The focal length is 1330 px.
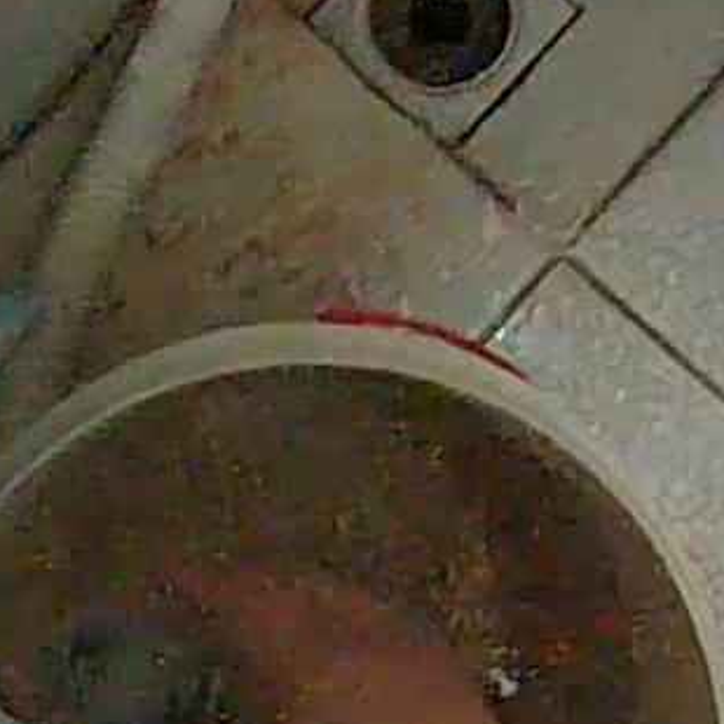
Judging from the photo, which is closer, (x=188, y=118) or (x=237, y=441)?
(x=237, y=441)

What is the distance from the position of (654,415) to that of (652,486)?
0.120ft

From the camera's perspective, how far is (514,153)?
69.5 centimetres

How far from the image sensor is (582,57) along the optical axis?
0.691 meters

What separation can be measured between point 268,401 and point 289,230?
275 mm

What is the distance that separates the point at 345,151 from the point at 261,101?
0.167 feet

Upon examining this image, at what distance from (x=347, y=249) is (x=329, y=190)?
0.031m

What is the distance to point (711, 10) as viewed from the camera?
2.242ft

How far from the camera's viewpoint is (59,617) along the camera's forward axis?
14.16 inches

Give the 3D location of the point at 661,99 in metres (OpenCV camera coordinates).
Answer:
(0.158, -0.138, 0.691)

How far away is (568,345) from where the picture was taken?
0.695m

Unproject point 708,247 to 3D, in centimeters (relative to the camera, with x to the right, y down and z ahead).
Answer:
(18.3, -6.1, 69.7)

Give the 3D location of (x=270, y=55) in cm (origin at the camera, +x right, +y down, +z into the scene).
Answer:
(-4.5, -15.3, 65.1)

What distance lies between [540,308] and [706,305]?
0.087m

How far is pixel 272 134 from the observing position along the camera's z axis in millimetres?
656

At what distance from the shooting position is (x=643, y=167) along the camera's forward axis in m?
0.697

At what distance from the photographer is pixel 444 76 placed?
0.689 meters

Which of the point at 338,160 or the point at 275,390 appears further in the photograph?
the point at 338,160

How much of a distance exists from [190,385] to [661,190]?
1.246 feet

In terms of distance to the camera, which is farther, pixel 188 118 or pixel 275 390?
pixel 188 118

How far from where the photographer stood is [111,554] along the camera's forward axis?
1.223ft
